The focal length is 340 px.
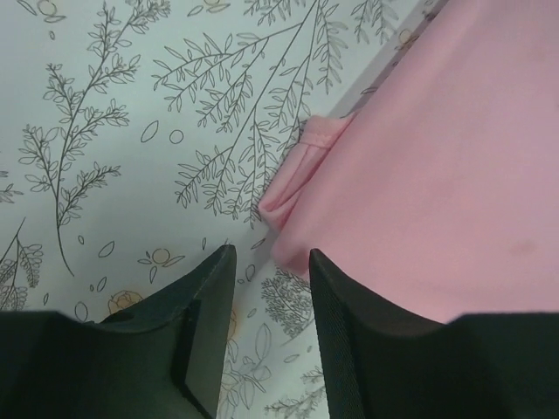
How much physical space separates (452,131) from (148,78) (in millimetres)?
147

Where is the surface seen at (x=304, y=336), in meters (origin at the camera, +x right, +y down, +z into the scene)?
(0.018, 0.068, 0.189)

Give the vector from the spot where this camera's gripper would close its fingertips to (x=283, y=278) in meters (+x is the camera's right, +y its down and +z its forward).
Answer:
(0.007, 0.017, 0.030)

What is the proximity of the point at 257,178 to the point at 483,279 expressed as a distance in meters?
0.14

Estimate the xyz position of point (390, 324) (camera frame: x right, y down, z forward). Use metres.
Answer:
(0.024, 0.022, 0.068)

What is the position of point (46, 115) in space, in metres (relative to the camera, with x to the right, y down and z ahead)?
(-0.091, -0.039, 0.137)

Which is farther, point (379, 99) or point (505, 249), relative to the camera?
point (505, 249)

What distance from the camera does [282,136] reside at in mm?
166

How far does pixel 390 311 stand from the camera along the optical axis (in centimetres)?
7.9

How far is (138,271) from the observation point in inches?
6.19

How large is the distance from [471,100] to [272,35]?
10.6 cm

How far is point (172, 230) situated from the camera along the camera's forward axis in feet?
0.52

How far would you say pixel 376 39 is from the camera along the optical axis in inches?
6.75

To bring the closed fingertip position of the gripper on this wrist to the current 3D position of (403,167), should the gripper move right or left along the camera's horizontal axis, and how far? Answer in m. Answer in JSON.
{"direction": "right", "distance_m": 0.066}

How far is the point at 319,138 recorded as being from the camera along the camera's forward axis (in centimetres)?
16.0

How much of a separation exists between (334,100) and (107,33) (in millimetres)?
104

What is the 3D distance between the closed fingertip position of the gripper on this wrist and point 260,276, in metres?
0.03

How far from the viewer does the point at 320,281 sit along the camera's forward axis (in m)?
0.11

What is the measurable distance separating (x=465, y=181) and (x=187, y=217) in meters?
0.14

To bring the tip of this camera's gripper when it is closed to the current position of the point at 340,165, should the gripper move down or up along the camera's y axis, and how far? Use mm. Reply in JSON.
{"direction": "up", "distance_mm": 39}

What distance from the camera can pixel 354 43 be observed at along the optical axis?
6.64 inches

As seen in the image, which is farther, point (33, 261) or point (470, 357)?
point (33, 261)

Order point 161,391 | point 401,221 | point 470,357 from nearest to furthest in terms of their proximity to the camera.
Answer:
point 470,357
point 161,391
point 401,221

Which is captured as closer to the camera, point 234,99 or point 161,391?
point 161,391

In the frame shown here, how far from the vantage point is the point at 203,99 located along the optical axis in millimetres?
153

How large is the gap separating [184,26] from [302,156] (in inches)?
3.01

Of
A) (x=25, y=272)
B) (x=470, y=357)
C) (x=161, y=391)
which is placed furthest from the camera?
(x=25, y=272)
